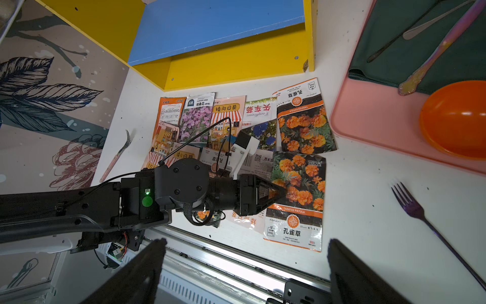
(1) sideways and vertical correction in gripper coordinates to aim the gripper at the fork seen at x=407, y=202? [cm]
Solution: right 28.0 cm, down 11.7 cm
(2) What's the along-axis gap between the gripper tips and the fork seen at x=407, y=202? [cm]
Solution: 16.5 cm
